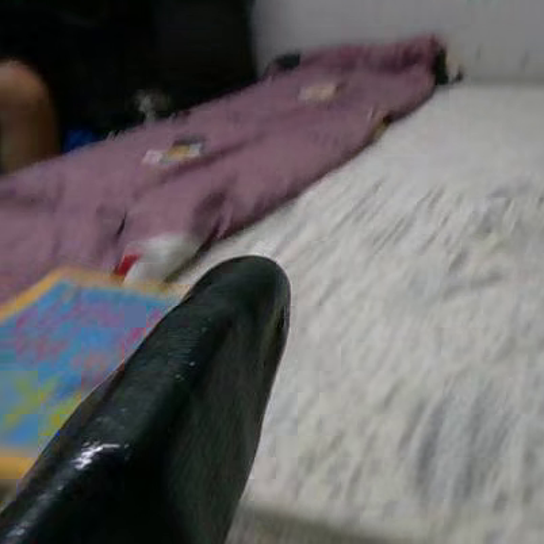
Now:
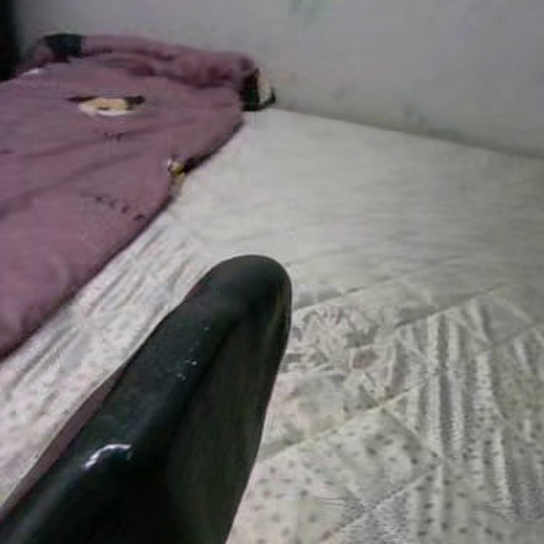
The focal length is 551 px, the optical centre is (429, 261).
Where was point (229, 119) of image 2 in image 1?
[422, 88]
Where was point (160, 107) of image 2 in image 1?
[363, 85]
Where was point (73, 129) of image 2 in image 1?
[295, 105]
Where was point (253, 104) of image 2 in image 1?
[443, 80]
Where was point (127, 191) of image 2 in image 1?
[338, 132]
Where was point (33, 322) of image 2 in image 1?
[264, 207]
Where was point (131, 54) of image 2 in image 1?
[339, 55]
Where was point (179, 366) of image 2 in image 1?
on the gripper
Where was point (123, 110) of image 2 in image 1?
[334, 90]
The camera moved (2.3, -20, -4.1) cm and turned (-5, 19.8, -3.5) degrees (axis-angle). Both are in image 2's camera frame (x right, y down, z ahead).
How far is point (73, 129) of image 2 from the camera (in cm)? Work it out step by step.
In image 1: (295, 105)
Lens distortion: small
Without the rotation = (295, 105) rotated by (5, -19.8, 3.5) degrees = (70, 4)
Parallax in y = 4 - 129 = -125 px
Pixels from centre = 4 - 261 = -257 px
Depth = (focal length * move down - pixels from centre * move ahead) / parallax = (551 * (-20) - (-257) * (-4.1)) / (-125) = (-11020 - 1053.7) / (-125) = -12073.7 / (-125) = 96.6 cm
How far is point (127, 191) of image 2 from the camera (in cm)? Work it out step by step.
In image 1: (338, 132)
Lens distortion: small
Without the rotation = (338, 132) rotated by (5, -19.8, 3.5) degrees = (127, 47)
Parallax in y = 47 - 191 = -144 px
Pixels from centre = 47 - 261 = -214 px
Depth = (focal length * move down - pixels from centre * move ahead) / parallax = (551 * (-20) - (-214) * (-4.1)) / (-144) = (-11020 - 877.4) / (-144) = -11897.4 / (-144) = 82.6 cm
